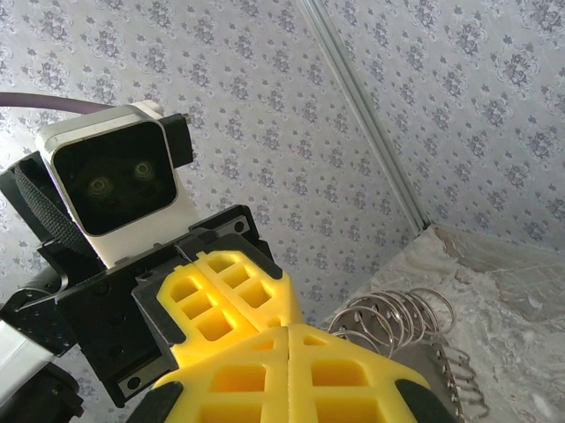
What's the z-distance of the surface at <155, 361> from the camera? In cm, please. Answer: 16.7 centimeters.
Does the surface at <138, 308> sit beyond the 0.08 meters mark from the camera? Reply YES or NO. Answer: YES.
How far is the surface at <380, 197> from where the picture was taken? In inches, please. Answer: 36.3 inches.
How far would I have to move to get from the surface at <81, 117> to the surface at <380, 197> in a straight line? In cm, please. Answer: 85.7 centimeters.
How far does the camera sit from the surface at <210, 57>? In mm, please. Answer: 712 millimeters.
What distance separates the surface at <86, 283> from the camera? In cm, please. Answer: 14.4 centimeters.
